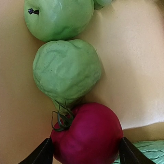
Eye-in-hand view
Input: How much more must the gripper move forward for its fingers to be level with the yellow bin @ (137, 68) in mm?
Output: About 56 mm along the axis.
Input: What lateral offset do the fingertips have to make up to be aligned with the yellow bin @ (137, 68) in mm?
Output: 59 mm to the right, more or less.
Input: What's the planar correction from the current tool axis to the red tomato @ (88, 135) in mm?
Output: Move 1 mm to the right and 21 mm up to align with the red tomato @ (88, 135).
